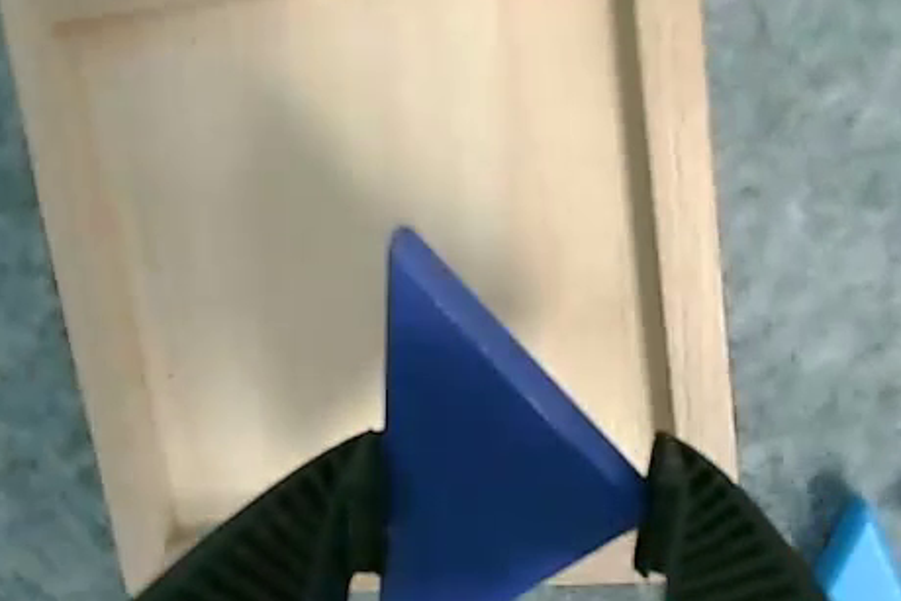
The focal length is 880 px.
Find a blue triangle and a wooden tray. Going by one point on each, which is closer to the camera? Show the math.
Blue triangle: at (510, 486), depth ≈ 11.6 cm
Wooden tray: at (461, 65), depth ≈ 15.4 cm
Compare the depths: 11.6 < 15.4
Answer: blue triangle
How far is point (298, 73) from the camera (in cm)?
15.9
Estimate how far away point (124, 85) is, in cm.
16.5
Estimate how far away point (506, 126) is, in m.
0.155
